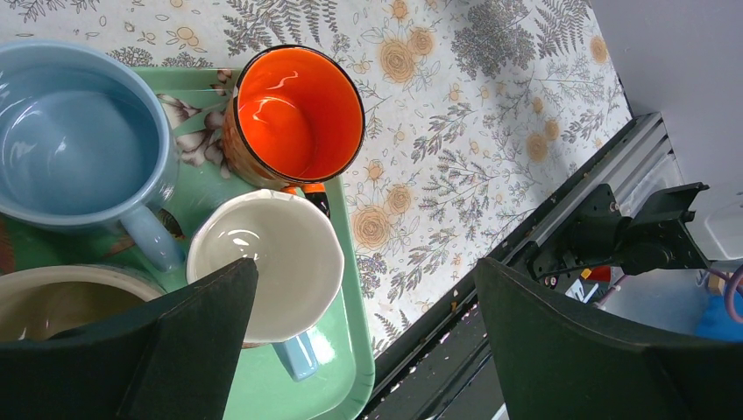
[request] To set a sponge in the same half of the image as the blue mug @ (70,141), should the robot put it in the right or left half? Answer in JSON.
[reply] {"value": "left"}
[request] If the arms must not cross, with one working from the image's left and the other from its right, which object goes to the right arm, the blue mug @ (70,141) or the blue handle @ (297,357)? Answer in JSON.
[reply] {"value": "the blue handle"}
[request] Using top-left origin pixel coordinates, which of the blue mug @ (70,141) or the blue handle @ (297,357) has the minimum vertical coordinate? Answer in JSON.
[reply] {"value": "the blue mug"}
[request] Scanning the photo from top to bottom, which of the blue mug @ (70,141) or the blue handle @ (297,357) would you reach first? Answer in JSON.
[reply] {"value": "the blue mug"}
